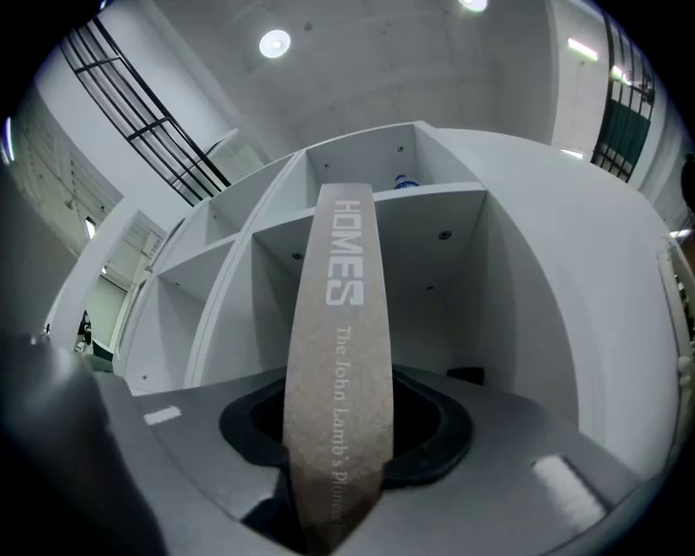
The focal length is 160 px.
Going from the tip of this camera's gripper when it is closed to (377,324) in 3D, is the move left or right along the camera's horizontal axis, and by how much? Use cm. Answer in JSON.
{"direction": "right", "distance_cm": 2.2}

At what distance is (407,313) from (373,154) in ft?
1.283

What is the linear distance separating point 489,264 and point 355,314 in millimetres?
157

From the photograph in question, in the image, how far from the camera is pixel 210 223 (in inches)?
19.11

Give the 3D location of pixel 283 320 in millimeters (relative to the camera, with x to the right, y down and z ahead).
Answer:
(-91, 60, 227)

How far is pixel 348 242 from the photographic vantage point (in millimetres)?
98

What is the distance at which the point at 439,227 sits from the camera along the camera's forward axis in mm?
169

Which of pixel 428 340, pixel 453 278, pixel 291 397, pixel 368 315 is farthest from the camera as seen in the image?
pixel 428 340

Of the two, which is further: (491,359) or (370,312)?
(491,359)

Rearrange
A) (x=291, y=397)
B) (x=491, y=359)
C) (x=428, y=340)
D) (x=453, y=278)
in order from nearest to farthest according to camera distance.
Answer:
(x=291, y=397), (x=491, y=359), (x=453, y=278), (x=428, y=340)

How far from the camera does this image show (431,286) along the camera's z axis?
10.84 inches

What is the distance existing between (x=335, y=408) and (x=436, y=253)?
21.4 cm

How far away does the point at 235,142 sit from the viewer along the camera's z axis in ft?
8.142

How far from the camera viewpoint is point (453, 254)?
0.202m

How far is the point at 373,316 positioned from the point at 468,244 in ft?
0.602

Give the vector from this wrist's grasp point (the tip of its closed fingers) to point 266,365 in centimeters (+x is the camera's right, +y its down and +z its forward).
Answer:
(-9.3, 5.4, 7.4)

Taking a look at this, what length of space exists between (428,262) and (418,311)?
0.449 ft

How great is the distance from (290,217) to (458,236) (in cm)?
20.4

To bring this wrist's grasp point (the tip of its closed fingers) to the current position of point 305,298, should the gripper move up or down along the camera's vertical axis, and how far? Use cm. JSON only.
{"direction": "up", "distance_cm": 4.4}

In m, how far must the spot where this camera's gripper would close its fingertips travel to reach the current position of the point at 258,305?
0.130

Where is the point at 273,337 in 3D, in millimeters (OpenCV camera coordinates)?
(-98, 76, 202)

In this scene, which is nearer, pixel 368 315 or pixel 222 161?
pixel 368 315

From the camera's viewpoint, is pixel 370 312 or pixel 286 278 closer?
pixel 370 312

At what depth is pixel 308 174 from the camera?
356 millimetres

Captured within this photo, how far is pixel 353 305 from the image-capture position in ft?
0.267

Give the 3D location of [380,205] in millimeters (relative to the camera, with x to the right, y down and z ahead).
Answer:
(34, -75, 157)

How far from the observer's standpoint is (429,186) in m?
0.142
